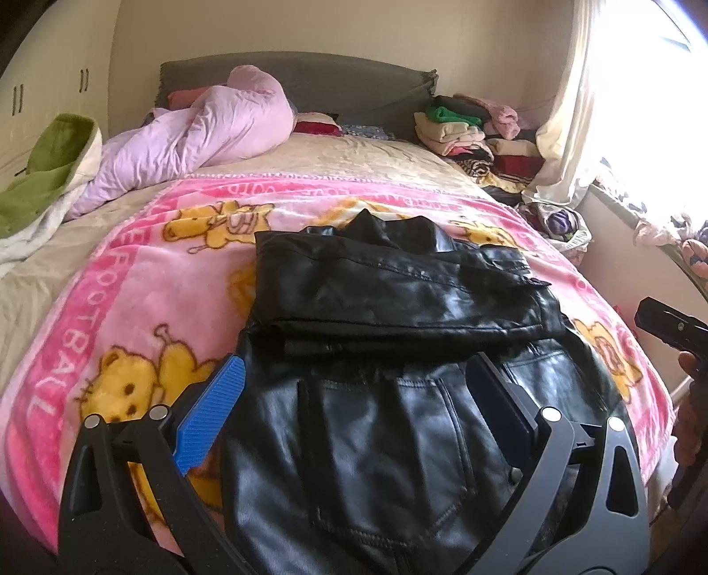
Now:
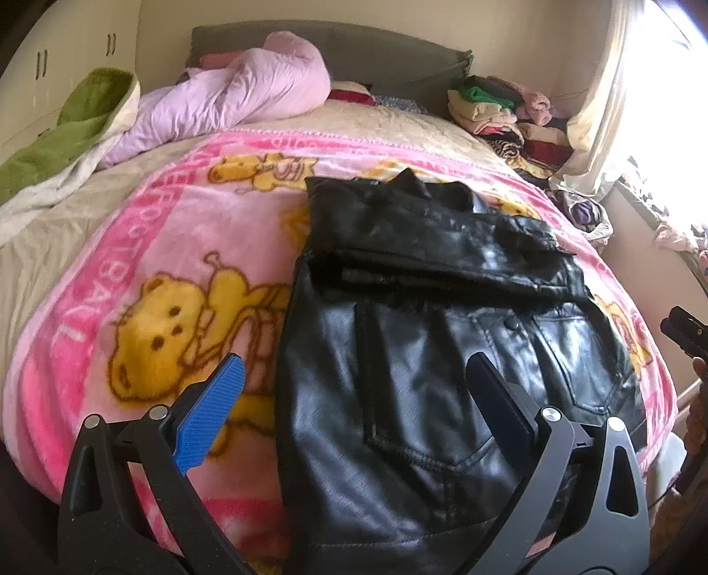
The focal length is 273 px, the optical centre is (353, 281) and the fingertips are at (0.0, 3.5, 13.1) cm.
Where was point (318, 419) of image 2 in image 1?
[261, 503]
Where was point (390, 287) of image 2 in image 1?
[338, 355]
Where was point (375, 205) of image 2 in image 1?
[324, 261]
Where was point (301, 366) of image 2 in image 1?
[242, 453]
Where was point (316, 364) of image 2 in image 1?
[257, 450]
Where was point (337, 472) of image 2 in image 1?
[282, 553]
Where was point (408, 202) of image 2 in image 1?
[360, 254]
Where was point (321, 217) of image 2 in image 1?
[265, 283]
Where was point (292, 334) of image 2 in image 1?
[233, 420]
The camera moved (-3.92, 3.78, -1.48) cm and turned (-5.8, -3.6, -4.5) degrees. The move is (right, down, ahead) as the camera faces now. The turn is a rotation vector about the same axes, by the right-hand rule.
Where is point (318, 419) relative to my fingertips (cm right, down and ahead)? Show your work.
Match in image 1: (261, 503)
Lens distortion: too large to triangulate
Depth ≈ 15.4 cm
Right of the camera ≈ -2.2 cm
Down from the camera ≈ 8.6 cm
From the fingertips = (right, down, depth) - fingertips = (-2.2, 8.6, 15.4) - (0.0, 3.5, 13.1) = (-2.2, 5.1, 2.3) cm
Between the fingers? no
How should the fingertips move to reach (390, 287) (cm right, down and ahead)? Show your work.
Match in image 1: (338, 355)
Lens distortion: small
Corrected for the turn = (338, 355) rotated by (5.8, 3.6, 4.5) degrees = (351, 325)
Parallax in x = 351 - 390 = -39 px
Pixels from centre = 351 - 353 = -2 px
Depth = (focal length × move right - pixels from centre × move ahead) / parallax = (273 × (-3.92) - (-2) × (-1.48)) / (-39) = (-1070.16 - 2.96) / (-39) = -1073.12 / (-39) = 27.5 cm
Right of the camera = (x - centre x) × depth / focal length = (390 - 353) × 27.5 / 273 = 3.7 cm
Down from the camera = (y - centre y) × depth / focal length = (287 - 281) × 27.5 / 273 = 0.6 cm
From the fingertips = (right, down, depth) - fingertips = (3.7, 0.6, 27.5) - (0.0, 3.5, 13.1) = (3.7, -2.9, 14.4) cm
Between the fingers? no
